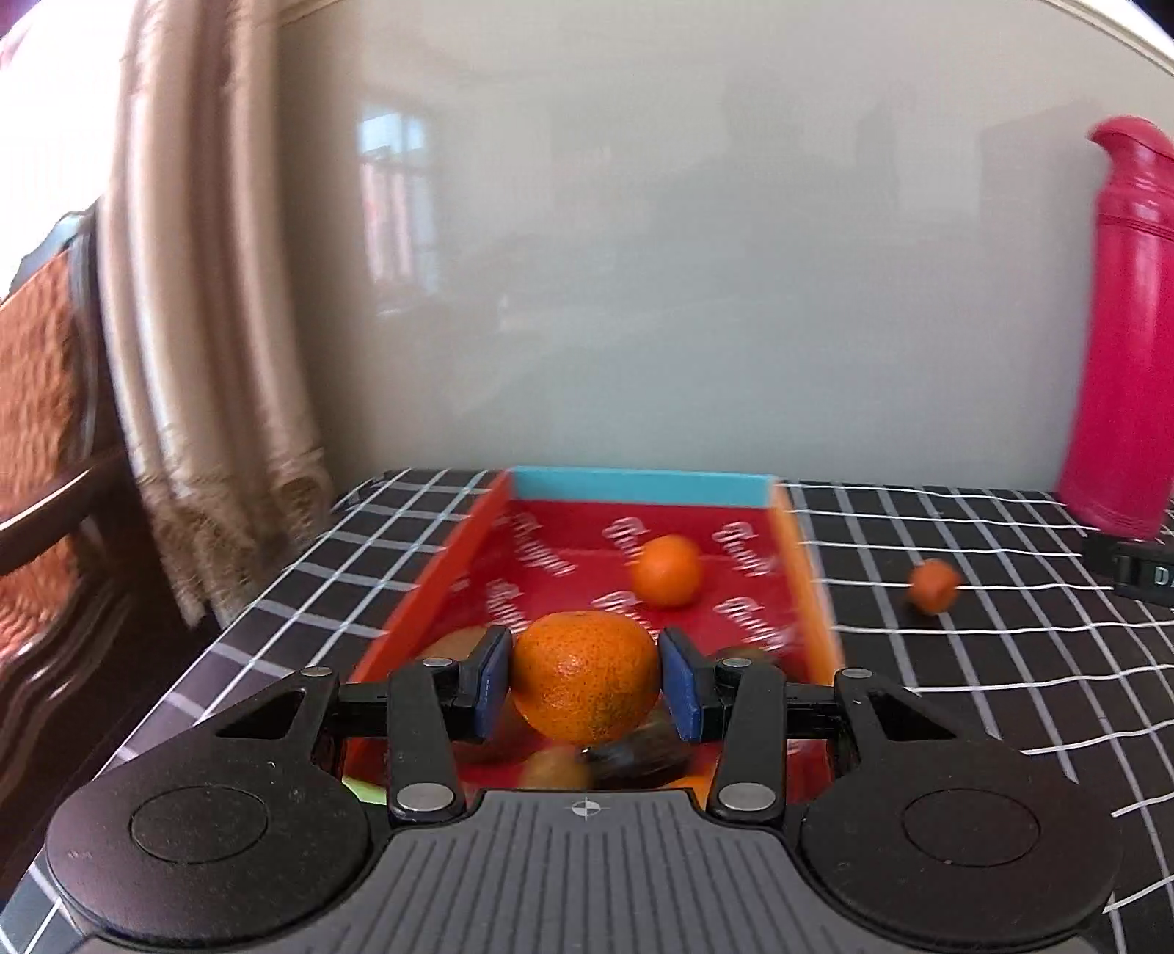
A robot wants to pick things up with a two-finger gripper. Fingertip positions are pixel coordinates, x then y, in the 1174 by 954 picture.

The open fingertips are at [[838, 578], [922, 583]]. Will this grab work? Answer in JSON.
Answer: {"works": false, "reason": "finger_hits_object"}

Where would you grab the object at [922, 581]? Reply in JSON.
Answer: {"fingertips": [[893, 586], [966, 611]]}

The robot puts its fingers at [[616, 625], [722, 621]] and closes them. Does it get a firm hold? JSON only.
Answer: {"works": false, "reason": "misses"}

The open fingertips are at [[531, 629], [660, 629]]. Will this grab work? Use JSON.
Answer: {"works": false, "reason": "misses"}

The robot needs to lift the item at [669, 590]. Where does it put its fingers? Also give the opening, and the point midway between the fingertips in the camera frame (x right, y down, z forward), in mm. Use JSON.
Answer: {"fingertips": [[591, 597], [739, 585]], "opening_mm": 86, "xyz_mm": [46, 48, 305]}

